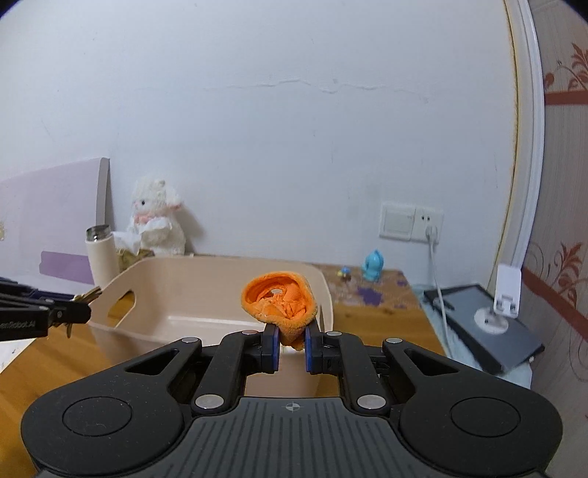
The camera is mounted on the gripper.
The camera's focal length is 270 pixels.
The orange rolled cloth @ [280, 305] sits 13.8 cm from the camera.
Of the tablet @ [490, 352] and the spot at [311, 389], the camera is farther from the tablet @ [490, 352].
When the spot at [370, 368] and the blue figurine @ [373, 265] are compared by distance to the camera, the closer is the spot at [370, 368].
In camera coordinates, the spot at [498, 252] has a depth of 65.5 cm.
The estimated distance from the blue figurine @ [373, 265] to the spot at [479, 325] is 30.0 cm.
